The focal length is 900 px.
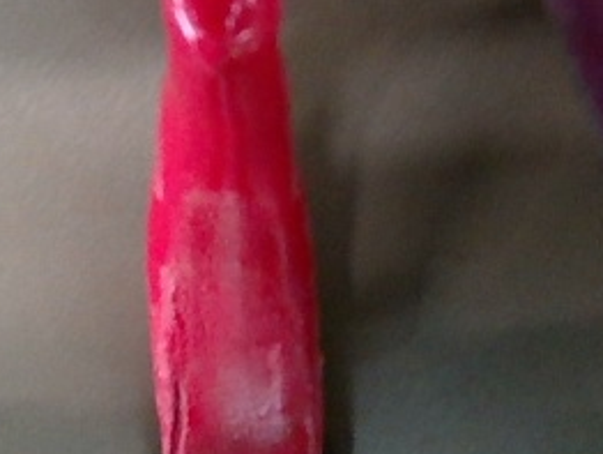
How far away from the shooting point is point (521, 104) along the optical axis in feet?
0.42

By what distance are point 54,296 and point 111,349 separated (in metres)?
0.01

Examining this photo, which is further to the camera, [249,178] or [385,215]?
[385,215]

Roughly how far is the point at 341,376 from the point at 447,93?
51 millimetres

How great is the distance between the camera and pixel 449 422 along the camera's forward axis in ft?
0.51

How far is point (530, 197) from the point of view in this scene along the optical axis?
0.14 meters

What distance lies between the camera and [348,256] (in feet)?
0.46

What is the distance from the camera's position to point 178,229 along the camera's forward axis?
0.12m

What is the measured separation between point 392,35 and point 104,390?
0.08m

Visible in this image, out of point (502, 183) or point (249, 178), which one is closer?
point (249, 178)

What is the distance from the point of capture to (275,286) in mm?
119

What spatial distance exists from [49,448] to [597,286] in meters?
0.10

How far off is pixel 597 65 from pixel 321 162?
4.3cm

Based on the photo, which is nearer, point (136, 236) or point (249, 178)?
point (249, 178)

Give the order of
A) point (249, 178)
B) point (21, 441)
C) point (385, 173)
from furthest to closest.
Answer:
point (21, 441)
point (385, 173)
point (249, 178)

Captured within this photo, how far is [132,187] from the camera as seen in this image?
0.441ft

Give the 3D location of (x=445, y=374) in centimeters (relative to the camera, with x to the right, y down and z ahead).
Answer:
(2.4, 2.4, 15.0)

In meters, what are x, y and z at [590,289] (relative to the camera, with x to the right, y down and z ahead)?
(0.046, 0.010, 0.143)

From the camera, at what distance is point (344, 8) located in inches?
4.82

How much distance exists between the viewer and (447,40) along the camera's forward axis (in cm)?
12.5

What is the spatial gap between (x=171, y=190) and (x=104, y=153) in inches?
0.87

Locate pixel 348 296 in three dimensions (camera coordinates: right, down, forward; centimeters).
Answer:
(0.8, 1.1, 14.3)

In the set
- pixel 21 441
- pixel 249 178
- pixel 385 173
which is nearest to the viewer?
pixel 249 178
